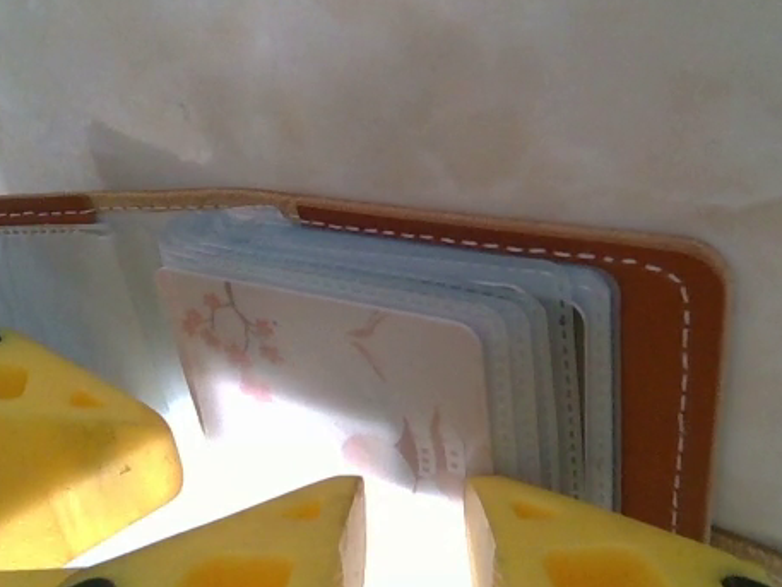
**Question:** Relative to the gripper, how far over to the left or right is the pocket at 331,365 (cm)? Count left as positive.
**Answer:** +1.2

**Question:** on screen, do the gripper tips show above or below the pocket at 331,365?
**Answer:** below

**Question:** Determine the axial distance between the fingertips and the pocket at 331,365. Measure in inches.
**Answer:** 0.3

